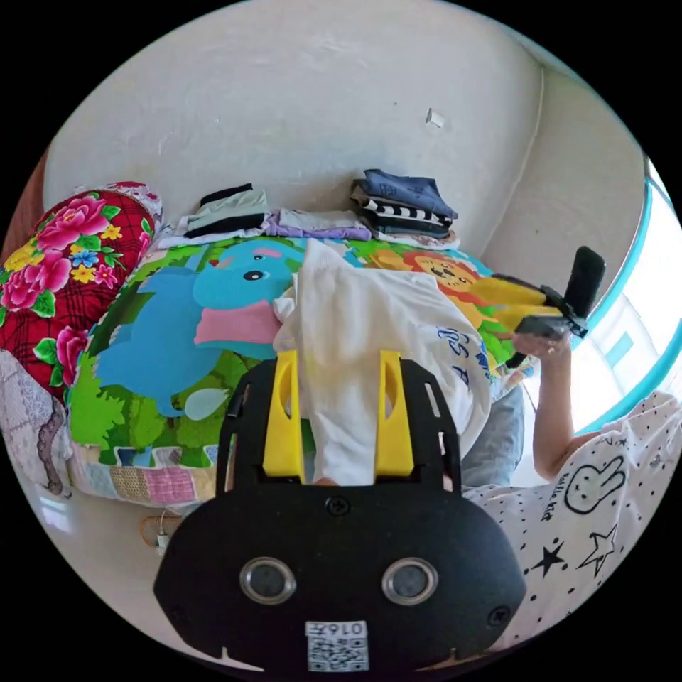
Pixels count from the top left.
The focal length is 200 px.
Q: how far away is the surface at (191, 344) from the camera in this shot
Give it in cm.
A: 33.1cm
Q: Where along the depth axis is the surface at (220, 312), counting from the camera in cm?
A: 40.2cm
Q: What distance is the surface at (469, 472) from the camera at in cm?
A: 48.4cm
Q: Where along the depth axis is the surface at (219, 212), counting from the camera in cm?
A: 66.1cm
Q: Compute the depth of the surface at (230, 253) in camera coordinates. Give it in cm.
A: 58.4cm
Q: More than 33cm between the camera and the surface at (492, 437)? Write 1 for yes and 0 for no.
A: 1
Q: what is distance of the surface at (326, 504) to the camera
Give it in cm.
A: 4.6cm
